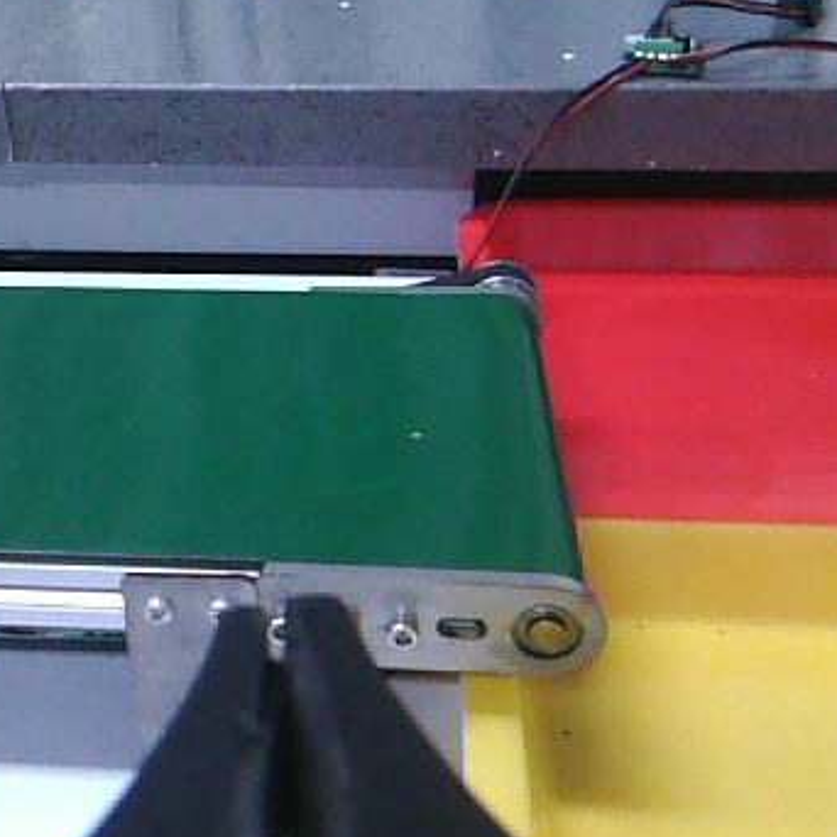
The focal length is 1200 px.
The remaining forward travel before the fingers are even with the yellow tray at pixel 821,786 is 15.6 centimeters.
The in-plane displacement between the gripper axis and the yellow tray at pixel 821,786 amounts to 13.6 centimeters to the right and 13.8 centimeters down.
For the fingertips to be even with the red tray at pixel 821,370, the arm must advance 36.3 centimeters.
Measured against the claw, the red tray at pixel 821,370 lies right.
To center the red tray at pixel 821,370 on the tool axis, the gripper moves 21.7 centimeters to the right and 10.2 centimeters down.
